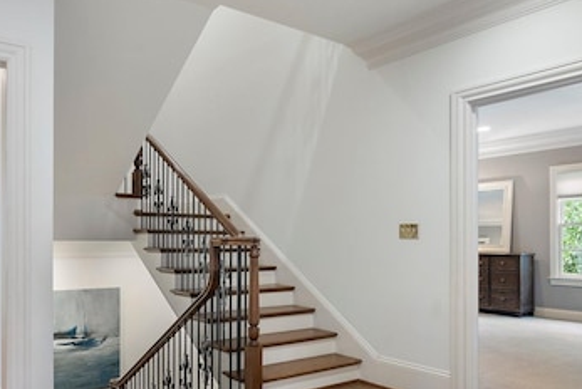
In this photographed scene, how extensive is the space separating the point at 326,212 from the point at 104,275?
280cm

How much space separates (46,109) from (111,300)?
3.65 m

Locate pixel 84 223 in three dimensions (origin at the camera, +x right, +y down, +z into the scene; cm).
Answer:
(-218, 30, 493)

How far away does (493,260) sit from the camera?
8.73 m

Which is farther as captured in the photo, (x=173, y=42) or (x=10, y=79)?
(x=173, y=42)

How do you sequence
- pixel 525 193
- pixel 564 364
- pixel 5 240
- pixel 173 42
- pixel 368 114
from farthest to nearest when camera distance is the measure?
pixel 525 193 > pixel 564 364 > pixel 368 114 > pixel 173 42 > pixel 5 240

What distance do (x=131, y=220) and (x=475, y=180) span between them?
3.43 meters

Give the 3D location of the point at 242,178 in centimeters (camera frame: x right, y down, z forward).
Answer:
(-57, -17, 560)

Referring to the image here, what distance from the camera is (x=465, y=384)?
3547mm

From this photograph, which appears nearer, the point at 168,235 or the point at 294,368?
the point at 294,368

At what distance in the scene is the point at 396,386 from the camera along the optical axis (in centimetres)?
394

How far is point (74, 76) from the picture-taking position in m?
3.45

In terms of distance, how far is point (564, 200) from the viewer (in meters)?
8.61

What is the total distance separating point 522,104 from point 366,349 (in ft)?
13.7

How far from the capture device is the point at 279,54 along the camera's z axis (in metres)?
5.22

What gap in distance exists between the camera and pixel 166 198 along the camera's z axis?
5.30 m

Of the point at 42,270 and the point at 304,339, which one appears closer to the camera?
the point at 42,270

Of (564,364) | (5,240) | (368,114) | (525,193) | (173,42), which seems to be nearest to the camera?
(5,240)

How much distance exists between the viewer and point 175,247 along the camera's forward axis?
497cm

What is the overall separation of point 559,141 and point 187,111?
5.87 m

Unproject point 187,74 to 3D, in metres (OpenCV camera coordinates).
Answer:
(-1.32, -1.49, 6.20)

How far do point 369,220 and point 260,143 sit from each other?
1.68 metres

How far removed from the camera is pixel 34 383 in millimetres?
2356
